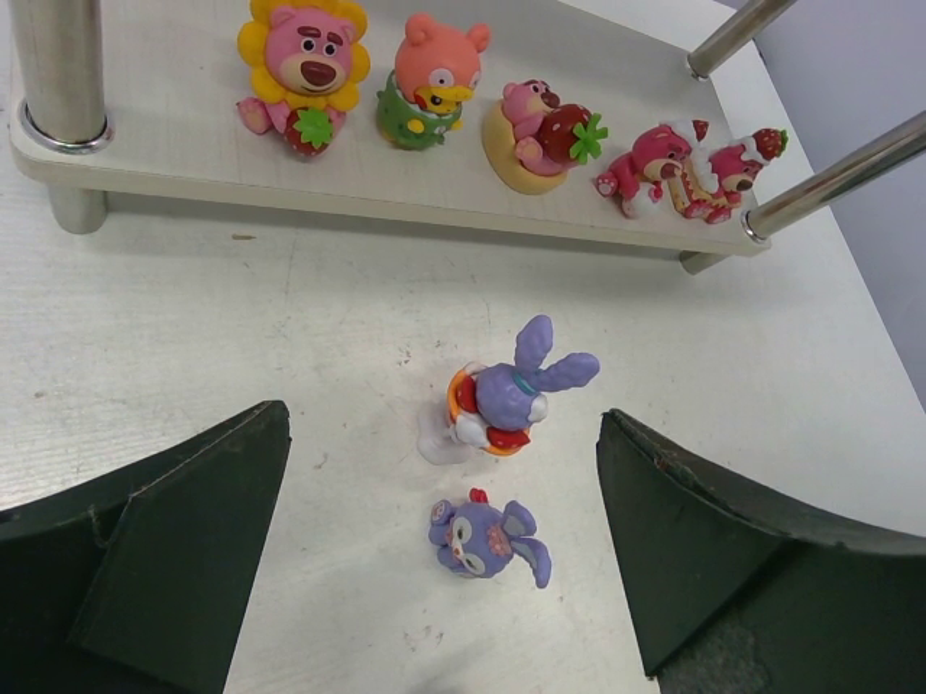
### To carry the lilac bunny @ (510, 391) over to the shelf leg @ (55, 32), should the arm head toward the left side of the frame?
yes

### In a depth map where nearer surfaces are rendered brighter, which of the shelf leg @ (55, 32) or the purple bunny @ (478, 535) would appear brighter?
the shelf leg

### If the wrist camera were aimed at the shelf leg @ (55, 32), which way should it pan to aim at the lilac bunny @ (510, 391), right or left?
right

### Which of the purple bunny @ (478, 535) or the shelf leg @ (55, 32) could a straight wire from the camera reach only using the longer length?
the purple bunny

